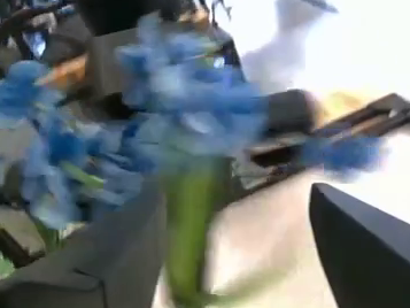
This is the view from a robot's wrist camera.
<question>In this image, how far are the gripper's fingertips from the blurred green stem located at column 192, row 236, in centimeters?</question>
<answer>approx. 8.9 centimeters</answer>
